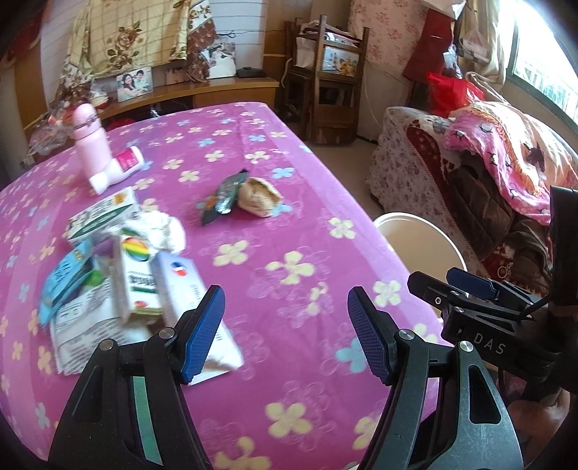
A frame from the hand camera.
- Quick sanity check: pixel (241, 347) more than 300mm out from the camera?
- no
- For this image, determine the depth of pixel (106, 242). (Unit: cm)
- Close to 24.0cm.
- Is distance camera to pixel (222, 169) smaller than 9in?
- no
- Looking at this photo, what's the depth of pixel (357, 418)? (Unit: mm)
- The camera is 142mm from pixel (357, 418).
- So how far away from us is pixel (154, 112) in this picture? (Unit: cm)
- The camera is 106.2cm from pixel (154, 112).
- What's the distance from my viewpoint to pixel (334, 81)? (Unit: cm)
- Roughly 117.2cm.
